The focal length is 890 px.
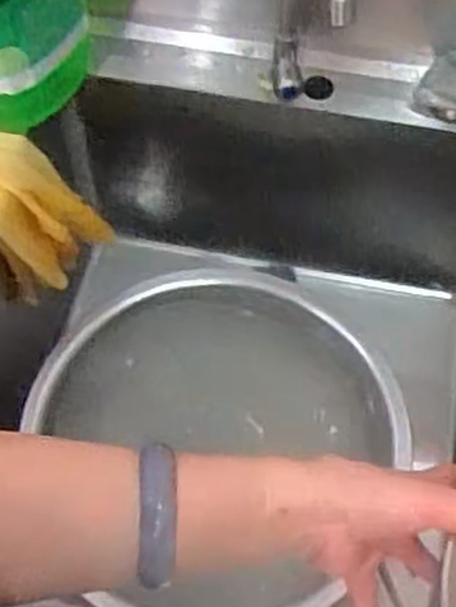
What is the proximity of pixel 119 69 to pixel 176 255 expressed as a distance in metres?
0.281

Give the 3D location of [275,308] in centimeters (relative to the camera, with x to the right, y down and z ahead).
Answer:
(5.4, 0.5, 100.4)

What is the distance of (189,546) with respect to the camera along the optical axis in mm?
472

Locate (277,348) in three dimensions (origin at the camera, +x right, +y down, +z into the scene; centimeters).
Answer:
(5.6, 4.9, 100.9)

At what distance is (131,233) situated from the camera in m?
1.164

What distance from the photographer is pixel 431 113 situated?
2.832ft

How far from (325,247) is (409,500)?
2.219ft

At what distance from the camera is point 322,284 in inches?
44.18

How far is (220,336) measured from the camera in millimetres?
1011

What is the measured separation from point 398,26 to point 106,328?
0.453m

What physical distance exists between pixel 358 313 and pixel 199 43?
40.5cm

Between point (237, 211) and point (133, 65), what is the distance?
28.2 cm

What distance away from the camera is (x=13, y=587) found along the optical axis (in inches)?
17.45

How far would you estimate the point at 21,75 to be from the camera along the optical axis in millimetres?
793

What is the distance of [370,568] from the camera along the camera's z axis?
522 mm

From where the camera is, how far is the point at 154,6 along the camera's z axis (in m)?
0.925

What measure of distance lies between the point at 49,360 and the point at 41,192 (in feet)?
0.626

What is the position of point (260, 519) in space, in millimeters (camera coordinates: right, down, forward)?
(17, 111, 466)
